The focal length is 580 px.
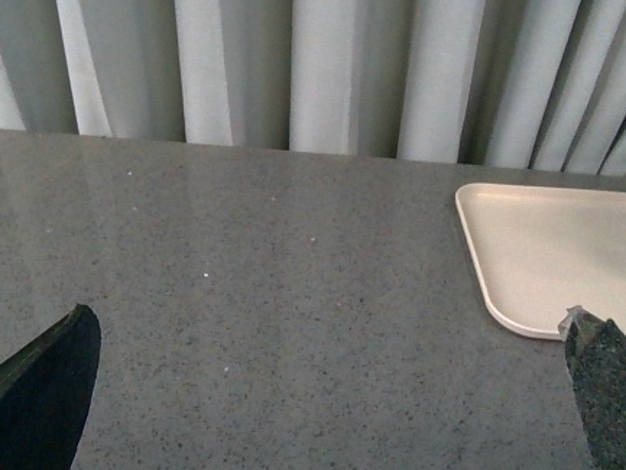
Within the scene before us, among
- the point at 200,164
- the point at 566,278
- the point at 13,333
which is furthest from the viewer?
the point at 200,164

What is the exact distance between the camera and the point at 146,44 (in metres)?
0.65

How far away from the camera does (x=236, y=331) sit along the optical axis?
0.43 m

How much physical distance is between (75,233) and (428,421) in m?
0.35

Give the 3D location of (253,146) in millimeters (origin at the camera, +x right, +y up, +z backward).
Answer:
(-74, 109, -704)

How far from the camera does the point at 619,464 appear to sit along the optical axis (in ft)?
0.29

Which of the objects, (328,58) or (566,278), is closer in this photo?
(566,278)

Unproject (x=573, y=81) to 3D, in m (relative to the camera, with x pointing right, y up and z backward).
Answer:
(0.268, 0.159, -0.606)

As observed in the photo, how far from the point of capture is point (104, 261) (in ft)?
1.61

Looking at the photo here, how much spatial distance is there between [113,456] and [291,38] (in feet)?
1.54

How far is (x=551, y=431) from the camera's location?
0.38 meters

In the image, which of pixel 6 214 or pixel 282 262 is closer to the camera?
pixel 282 262

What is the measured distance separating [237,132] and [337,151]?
0.12 m

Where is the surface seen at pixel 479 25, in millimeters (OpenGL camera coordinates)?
(169, 215, -591)

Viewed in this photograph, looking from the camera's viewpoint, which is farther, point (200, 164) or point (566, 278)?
point (200, 164)

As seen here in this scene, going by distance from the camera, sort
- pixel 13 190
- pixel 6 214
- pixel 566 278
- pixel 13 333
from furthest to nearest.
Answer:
pixel 13 190 > pixel 6 214 > pixel 566 278 > pixel 13 333

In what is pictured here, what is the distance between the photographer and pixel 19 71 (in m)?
0.66

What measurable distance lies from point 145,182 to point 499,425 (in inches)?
16.40

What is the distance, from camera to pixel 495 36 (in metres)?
0.63

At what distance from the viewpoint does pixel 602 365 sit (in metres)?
0.09

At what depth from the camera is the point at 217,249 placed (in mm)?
515

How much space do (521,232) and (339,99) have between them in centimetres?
23.9

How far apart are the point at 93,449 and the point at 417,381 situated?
0.21 metres
